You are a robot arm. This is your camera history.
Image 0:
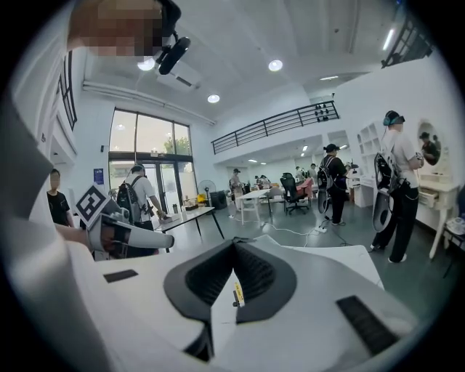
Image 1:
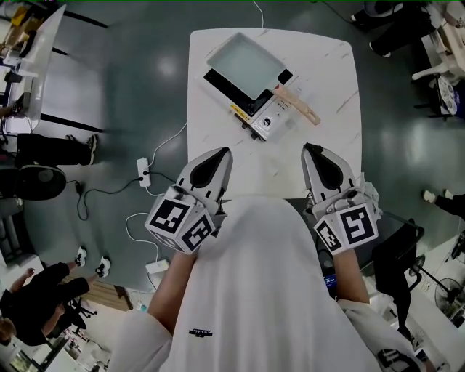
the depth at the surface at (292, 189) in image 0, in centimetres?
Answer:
268
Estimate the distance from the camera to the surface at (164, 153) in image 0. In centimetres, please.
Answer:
407
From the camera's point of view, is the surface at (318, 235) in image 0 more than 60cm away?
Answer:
yep
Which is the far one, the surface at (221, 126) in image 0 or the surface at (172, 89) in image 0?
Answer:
surface at (221, 126) in image 0
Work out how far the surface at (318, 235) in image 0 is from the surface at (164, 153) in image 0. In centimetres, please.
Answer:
549
